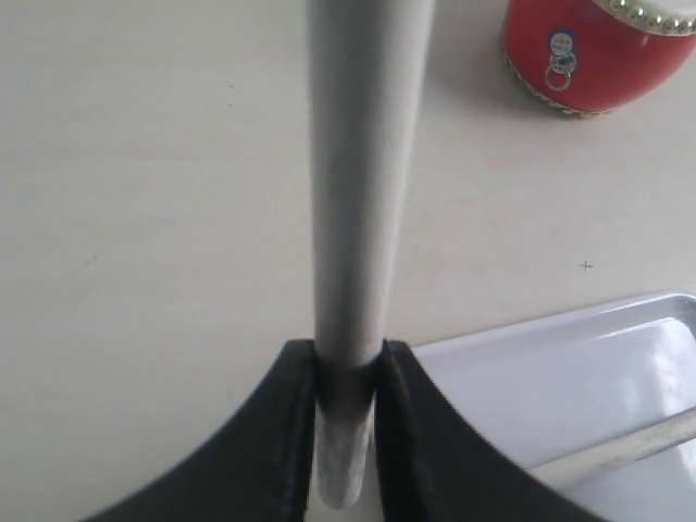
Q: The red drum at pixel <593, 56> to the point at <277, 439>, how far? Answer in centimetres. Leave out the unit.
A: 37.5
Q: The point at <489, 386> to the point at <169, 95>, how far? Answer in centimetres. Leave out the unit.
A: 27.9
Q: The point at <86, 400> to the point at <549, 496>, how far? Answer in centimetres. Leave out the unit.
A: 26.4
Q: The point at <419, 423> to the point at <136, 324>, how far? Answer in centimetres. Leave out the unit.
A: 24.6
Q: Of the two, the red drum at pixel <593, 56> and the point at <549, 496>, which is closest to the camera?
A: point at <549, 496>
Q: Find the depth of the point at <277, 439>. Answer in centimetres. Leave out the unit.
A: 7.7
